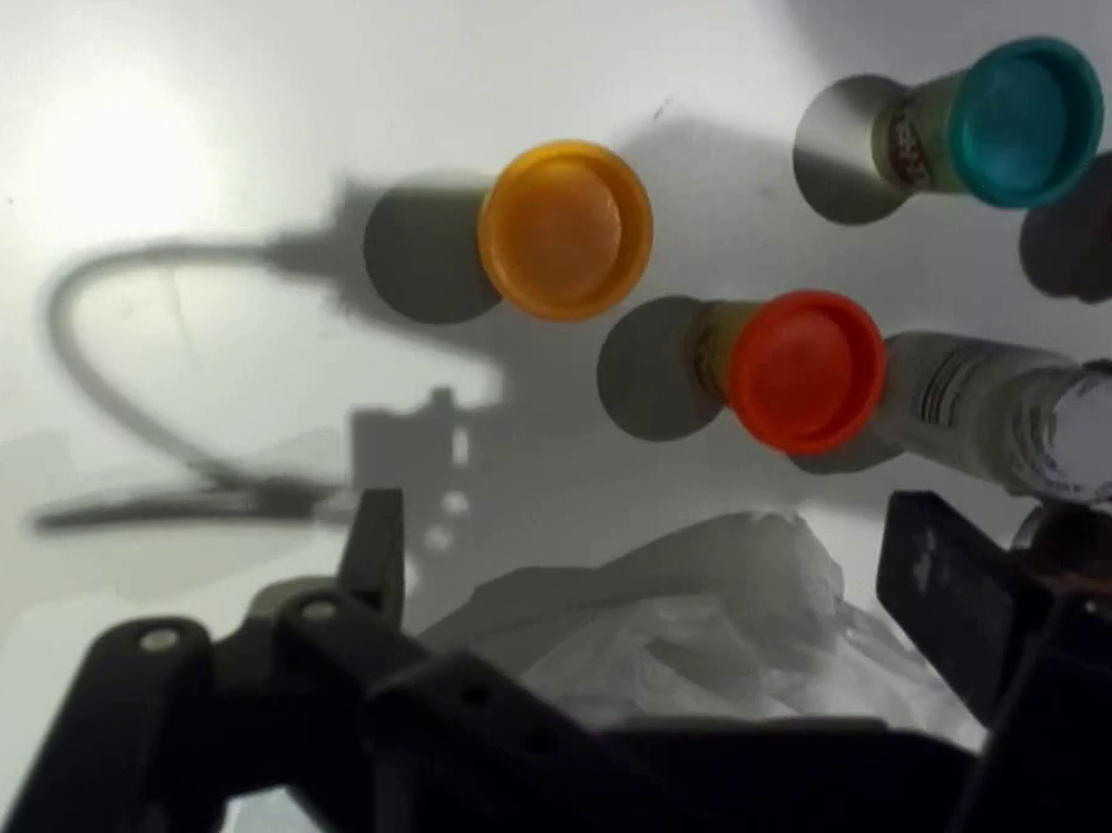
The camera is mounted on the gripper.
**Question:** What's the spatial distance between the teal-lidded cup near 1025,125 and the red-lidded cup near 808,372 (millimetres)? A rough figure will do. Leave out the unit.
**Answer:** 103

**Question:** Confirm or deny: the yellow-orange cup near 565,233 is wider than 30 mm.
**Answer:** yes

